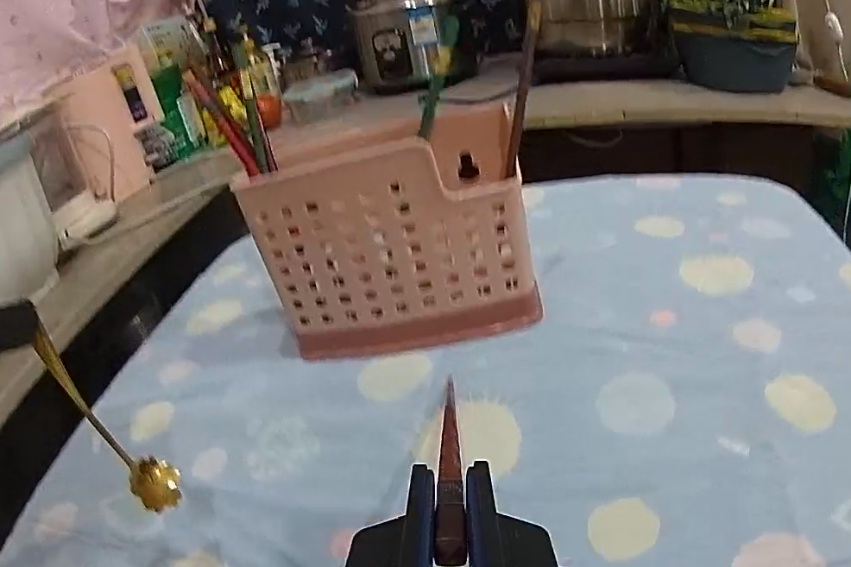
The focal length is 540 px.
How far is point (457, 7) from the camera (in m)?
0.919
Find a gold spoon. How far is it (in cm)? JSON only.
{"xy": [153, 481], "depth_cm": 22.4}
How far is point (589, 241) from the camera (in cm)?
45.4
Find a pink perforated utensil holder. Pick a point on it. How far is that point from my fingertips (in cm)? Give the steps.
Where the fingertips would meet: pixel (455, 498), depth ≈ 12.9 cm
Pink perforated utensil holder: pixel (393, 239), depth ≈ 33.6 cm
Forward = object depth - fingertip depth = 33.6 - 12.9 = 20.7 cm
Right of the fingertips ≈ -3.8 cm
Down from the fingertips ≈ -10.7 cm
Straight-line distance = sqrt(forward^2 + right^2 + down^2) = sqrt(20.7^2 + (-3.8)^2 + (-10.7)^2) = 23.6 cm
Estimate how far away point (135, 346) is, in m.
0.674
